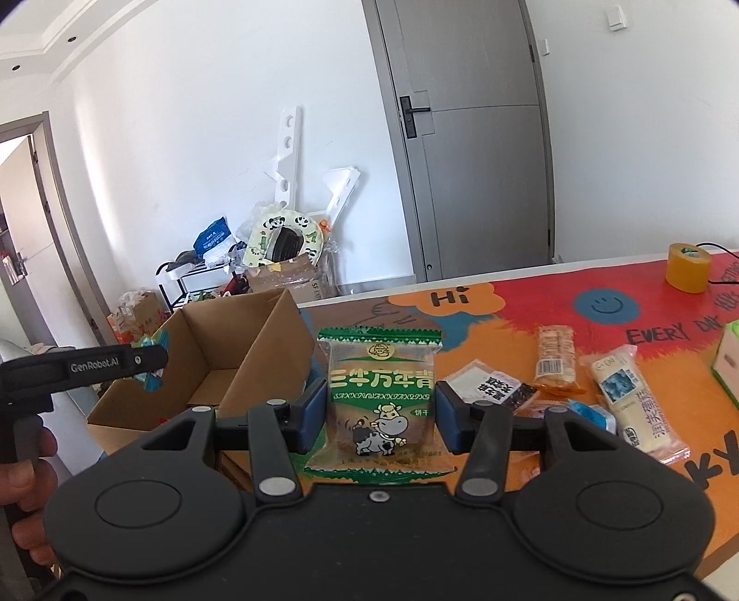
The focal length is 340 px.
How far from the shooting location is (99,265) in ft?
6.580

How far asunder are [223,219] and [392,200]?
1006 mm

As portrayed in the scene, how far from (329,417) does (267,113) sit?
1.911 meters

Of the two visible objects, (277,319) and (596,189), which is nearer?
(277,319)

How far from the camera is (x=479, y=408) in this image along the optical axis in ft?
0.307

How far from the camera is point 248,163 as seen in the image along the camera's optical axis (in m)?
1.727

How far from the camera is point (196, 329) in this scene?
378 mm

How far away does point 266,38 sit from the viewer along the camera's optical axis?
4.516 feet

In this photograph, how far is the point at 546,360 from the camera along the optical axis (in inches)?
11.47

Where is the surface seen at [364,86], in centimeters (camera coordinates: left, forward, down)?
(7.5, 151.5, -111.4)

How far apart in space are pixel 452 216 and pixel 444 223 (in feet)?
0.212

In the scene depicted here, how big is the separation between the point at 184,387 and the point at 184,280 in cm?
196.7

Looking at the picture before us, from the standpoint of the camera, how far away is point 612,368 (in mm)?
252

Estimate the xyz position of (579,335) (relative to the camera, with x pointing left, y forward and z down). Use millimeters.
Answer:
(-226, 341, 35)

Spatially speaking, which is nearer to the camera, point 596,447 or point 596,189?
point 596,447

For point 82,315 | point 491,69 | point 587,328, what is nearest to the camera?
point 587,328

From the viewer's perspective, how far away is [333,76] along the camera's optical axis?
4.890 ft
